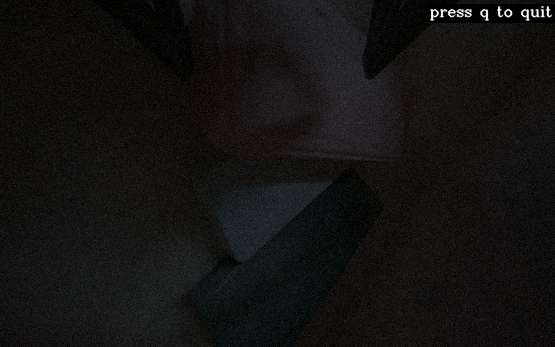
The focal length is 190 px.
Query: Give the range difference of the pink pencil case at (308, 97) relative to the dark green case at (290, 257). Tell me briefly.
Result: Around -3.8 cm, I think.
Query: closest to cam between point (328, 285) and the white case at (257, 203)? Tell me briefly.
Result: The closer one is the white case at (257, 203).
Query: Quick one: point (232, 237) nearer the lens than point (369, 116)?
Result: yes
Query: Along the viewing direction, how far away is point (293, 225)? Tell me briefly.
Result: 14.3 cm or so.
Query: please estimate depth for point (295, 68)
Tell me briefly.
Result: I'd estimate 9.2 cm.
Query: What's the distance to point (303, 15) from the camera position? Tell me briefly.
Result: Around 9.5 cm.
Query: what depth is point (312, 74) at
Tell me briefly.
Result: The camera is 9.9 cm from point (312, 74).
